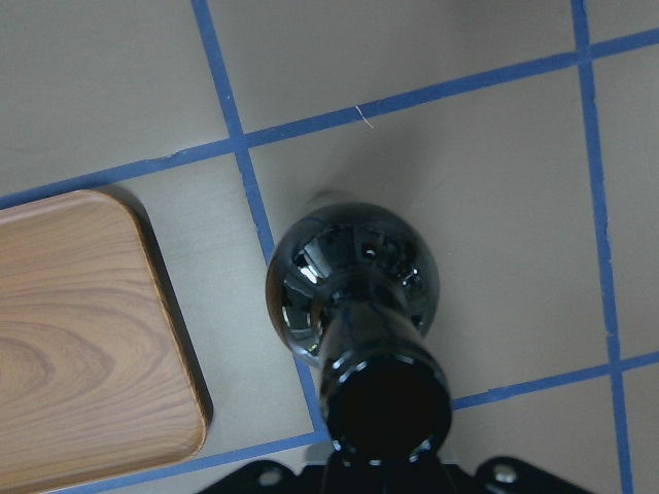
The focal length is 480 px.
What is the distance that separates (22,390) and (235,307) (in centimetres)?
18.1

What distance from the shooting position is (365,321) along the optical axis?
0.142 metres

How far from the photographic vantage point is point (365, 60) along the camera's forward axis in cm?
31.6

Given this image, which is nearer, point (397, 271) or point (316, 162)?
point (397, 271)

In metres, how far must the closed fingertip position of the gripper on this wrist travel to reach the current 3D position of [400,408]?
0.048

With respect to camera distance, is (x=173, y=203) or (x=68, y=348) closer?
(x=173, y=203)

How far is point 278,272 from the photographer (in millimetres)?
198

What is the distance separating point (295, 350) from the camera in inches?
7.60

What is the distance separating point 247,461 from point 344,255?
0.281 meters

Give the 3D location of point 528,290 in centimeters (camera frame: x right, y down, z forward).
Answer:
(14.7, 3.4, 36.0)

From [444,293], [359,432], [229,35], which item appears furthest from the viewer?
[444,293]

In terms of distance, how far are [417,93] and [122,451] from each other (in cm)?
35.8

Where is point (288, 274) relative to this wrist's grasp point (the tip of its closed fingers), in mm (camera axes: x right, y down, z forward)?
(-30, -47, 32)

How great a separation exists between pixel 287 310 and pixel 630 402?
34.2 centimetres

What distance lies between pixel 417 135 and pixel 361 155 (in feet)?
0.134

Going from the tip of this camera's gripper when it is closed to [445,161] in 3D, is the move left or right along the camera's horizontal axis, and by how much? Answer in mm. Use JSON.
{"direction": "right", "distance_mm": 66}

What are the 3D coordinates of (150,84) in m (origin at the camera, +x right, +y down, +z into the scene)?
(-0.122, -0.108, 0.317)

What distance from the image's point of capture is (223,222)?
1.120 feet

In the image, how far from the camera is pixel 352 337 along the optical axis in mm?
134

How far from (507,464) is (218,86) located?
28.7 cm

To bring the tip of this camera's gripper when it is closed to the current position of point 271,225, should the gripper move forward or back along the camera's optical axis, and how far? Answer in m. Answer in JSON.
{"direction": "forward", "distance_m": 0.182}

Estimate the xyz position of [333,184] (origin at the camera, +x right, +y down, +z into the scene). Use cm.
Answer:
(-0.1, -4.3, 33.6)

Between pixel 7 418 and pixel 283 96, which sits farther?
pixel 7 418

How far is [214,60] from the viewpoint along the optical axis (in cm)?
31.4

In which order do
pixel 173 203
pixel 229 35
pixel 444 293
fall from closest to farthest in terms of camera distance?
pixel 229 35 < pixel 173 203 < pixel 444 293

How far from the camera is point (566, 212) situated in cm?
34.5

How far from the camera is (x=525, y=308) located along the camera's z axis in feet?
1.192
